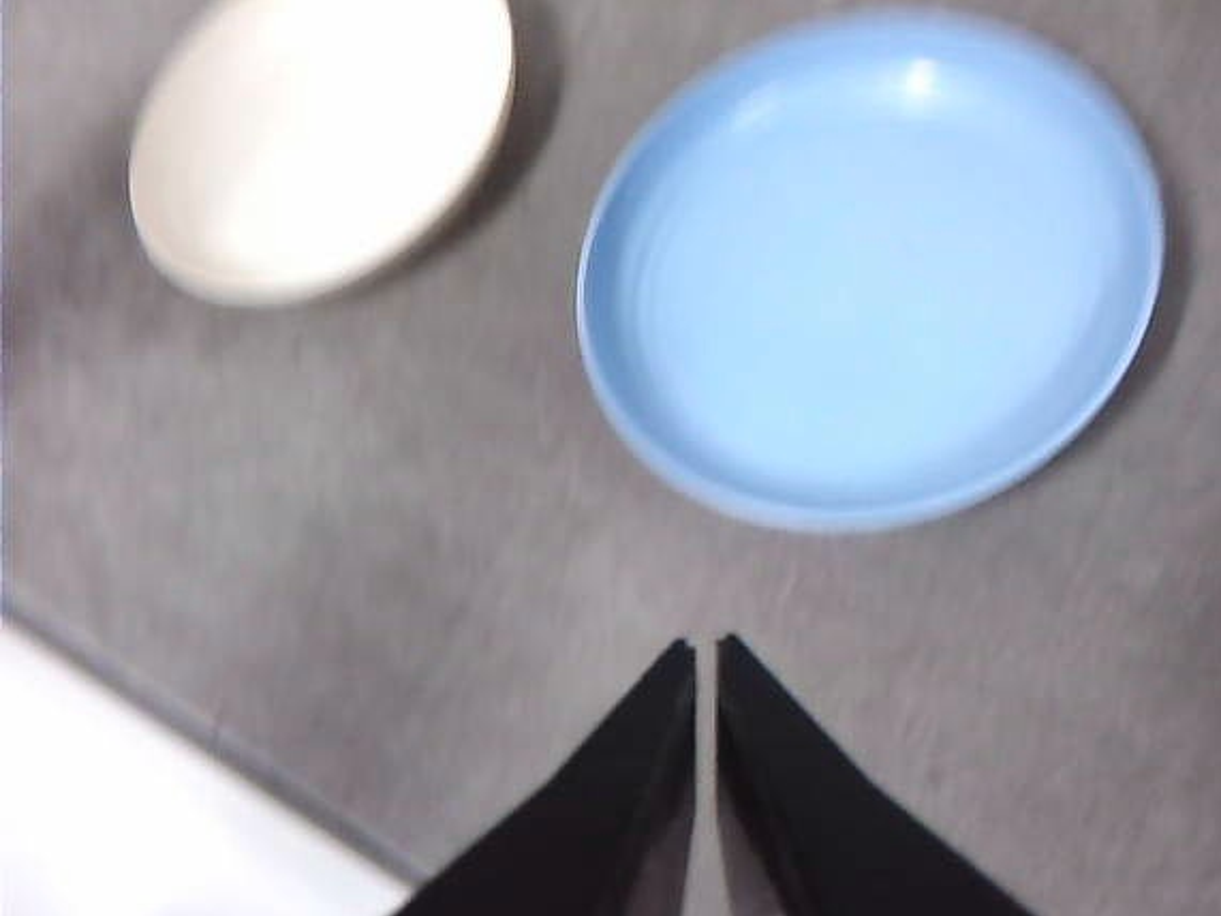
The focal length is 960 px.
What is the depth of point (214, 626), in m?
0.39
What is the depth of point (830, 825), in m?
0.08
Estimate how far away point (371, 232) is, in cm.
41.7
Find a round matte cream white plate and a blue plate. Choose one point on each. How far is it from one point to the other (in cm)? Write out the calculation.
Round matte cream white plate: at (326, 114), depth ~ 45.4 cm
Blue plate: at (871, 257), depth ~ 35.5 cm
Difference across the image ~ 25.3 cm
Depth difference = 45.4 - 35.5 = 9.9 cm
Total distance = sqrt(difference across the image**2 + depth difference**2) = sqrt(25.3**2 + 9.9**2) = 27.2 cm
